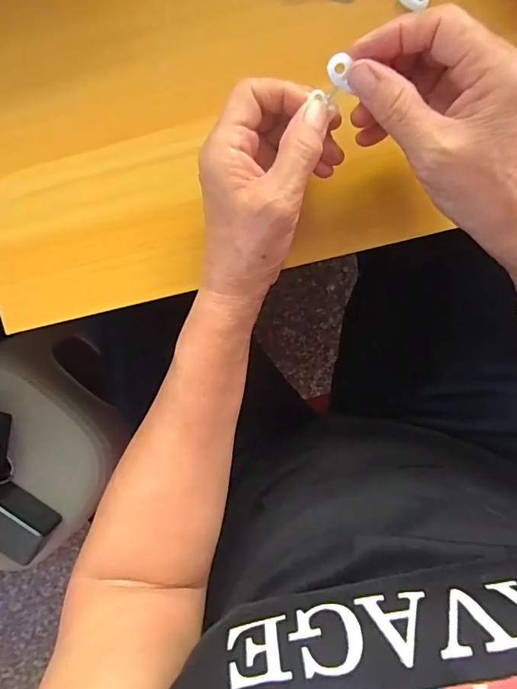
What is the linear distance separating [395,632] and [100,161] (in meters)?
0.320

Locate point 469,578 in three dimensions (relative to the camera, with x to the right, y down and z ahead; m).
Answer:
(0.096, 0.106, 0.211)

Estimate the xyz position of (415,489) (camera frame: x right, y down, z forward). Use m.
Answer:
(0.111, 0.102, 0.324)

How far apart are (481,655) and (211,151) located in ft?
0.861

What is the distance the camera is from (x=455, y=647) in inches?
7.34

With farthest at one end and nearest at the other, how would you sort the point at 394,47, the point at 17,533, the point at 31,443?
the point at 31,443 → the point at 17,533 → the point at 394,47

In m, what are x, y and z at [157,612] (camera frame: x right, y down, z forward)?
(-0.062, 0.163, 0.283)

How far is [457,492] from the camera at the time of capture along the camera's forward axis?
32.2 cm

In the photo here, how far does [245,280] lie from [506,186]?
14.5 cm

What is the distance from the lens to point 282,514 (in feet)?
1.126

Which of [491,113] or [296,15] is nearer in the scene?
[491,113]

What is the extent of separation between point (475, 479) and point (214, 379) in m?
0.214

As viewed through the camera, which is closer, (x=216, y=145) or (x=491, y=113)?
(x=491, y=113)

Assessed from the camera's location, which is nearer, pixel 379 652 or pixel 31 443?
pixel 379 652

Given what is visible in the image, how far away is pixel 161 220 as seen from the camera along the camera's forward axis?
314mm

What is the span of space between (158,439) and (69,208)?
17.2cm

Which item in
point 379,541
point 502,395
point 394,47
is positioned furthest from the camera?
point 502,395

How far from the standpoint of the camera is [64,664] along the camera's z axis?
0.834ft

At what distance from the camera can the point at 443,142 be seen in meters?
0.216

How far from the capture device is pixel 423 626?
19.5cm

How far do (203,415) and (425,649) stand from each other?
0.166 meters

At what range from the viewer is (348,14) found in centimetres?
29.3

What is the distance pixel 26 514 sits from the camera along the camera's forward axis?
0.570 m
